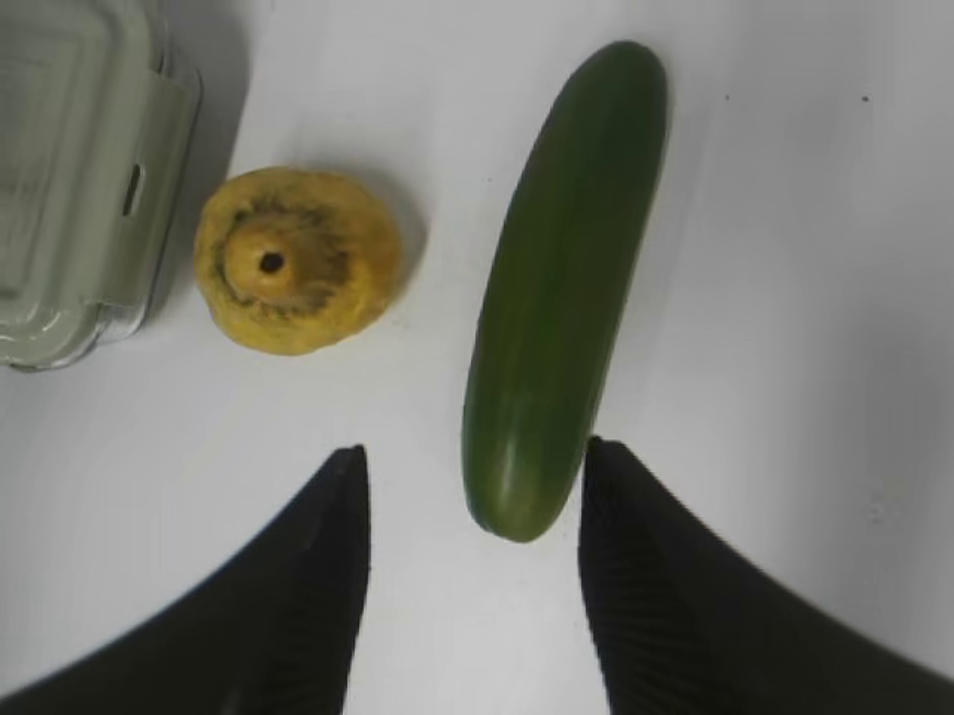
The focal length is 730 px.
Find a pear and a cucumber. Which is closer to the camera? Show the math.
Pear: pixel (295, 259), depth ≈ 22.0 cm
Cucumber: pixel (555, 283), depth ≈ 24.7 cm
Comparison: 22.0 < 24.7
Closer: pear
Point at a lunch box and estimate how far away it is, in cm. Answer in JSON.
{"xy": [75, 179], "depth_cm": 26.2}
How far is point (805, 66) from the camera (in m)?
0.269
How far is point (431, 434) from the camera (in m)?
0.294
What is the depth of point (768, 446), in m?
0.267
